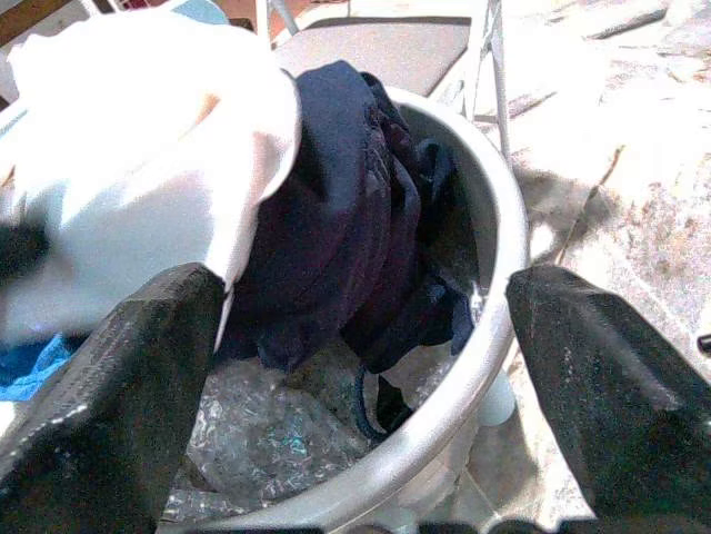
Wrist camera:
The z-distance from the camera to the point at (420, 415) is 15 cm.
The distance between the lens and the point at (563, 56) is 117 cm.
Along the camera's viewing axis, the dark blue garment located at (356, 221) is 19 cm out.
